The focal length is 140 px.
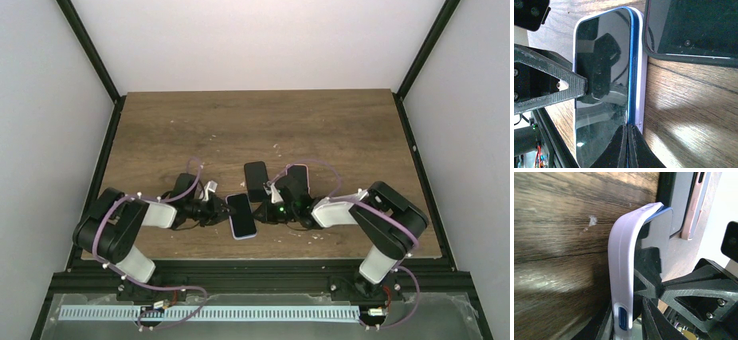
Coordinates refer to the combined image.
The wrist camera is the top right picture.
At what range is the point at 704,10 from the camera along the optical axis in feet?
0.206

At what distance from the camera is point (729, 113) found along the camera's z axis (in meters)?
0.067

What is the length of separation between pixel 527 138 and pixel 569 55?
25.5 cm

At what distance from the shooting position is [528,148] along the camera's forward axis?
325mm

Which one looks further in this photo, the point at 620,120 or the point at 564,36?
the point at 564,36

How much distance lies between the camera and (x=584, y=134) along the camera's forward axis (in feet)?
0.434

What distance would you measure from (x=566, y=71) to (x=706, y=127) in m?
0.114

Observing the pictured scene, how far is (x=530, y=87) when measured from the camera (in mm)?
151

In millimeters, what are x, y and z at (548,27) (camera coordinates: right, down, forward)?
(-158, -117, 277)

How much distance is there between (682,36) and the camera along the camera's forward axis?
0.231 feet

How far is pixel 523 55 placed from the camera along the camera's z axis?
0.116m

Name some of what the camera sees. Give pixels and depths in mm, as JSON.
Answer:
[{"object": "screen", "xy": [601, 70], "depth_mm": 113}]

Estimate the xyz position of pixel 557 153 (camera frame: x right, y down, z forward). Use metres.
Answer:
(-0.135, 0.139, 0.270)

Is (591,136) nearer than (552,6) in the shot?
Yes

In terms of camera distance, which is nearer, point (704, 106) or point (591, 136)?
point (704, 106)

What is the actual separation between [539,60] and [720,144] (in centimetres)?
14.3

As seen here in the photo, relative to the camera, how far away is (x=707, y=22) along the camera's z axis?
0.062m

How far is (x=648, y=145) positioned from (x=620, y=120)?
3.8 cm
